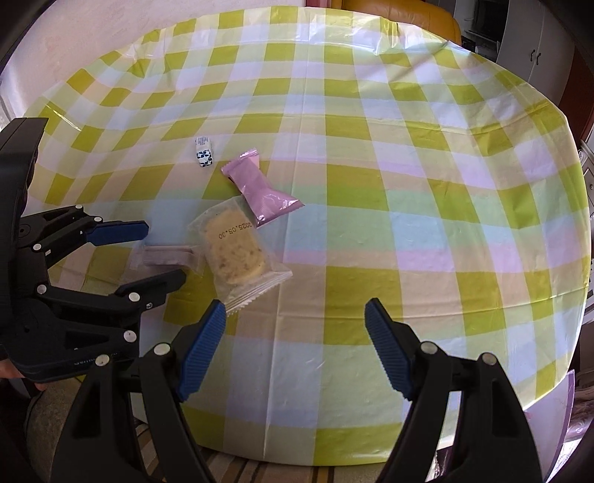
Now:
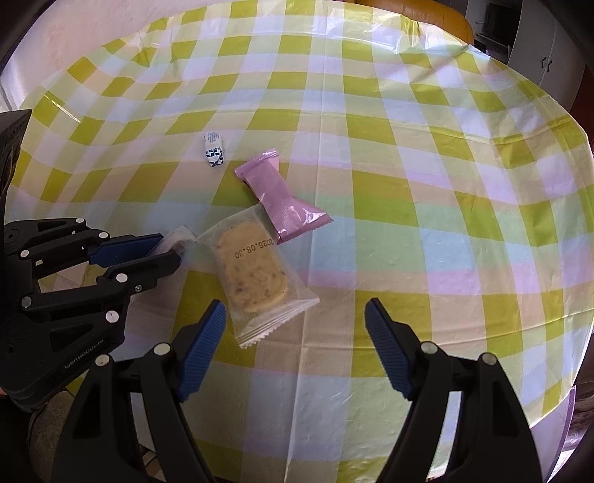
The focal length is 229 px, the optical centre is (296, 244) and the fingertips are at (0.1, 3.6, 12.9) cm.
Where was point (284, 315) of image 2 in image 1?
[261, 287]
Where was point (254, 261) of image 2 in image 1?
[235, 241]
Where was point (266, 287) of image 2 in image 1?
[245, 262]
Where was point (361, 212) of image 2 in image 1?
[334, 200]
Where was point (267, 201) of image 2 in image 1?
[247, 192]
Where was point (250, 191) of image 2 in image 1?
[234, 186]
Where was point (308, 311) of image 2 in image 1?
[283, 284]
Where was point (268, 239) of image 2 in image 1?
[247, 222]
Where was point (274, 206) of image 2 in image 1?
[254, 196]
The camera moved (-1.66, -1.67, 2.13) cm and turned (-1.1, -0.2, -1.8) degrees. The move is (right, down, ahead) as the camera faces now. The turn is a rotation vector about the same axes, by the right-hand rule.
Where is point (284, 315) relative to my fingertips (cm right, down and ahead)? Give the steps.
Match in image 1: (261, 287)
Lens distortion: small
Corrected for the turn = (261, 287) rotated by (1.1, 0.2, 1.8) degrees = (261, 281)
Disparity in y = 281 - 315 = -34 px
Pixels from centre = 281 - 244 = 37 px
Depth = (focal length × move down - pixels from centre × move ahead) / disparity = (229 × (-1.67) - 37 × 2.13) / (-34) = (-382.43 - 78.81) / (-34) = -461.24 / (-34) = 13.6 cm
Right of the camera ≈ -0.7 cm
Down from the camera ≈ 4.4 cm
Offset = (right, down, depth) - fingertips = (-0.7, 4.4, 13.6) - (0.1, 3.6, 12.9) = (-0.8, 0.8, 0.7) cm
Between the fingers? yes
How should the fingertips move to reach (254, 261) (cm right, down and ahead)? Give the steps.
Match in image 1: (235, 241)
Lens distortion: small
Corrected for the turn = (235, 241) rotated by (1.1, 0.2, 1.8) degrees = (236, 235)
Disparity in y = 235 - 261 = -26 px
Pixels from centre = 235 - 244 = -9 px
Depth = (focal length × move down - pixels from centre × move ahead) / disparity = (229 × (-1.67) - (-9) × 2.13) / (-26) = (-382.43 - (-19.17)) / (-26) = -363.26 / (-26) = 14.0 cm
Right of the camera = (x - centre x) × depth / focal length = (254 - 296) × 14.0 / 229 = -2.6 cm
Down from the camera = (y - centre y) × depth / focal length = (261 - 244) × 14.0 / 229 = 1.0 cm
Offset = (right, down, depth) - fingertips = (-2.6, 1.0, 14.0) - (0.1, 3.6, 12.9) = (-2.7, -2.6, 1.1) cm
Between the fingers? no
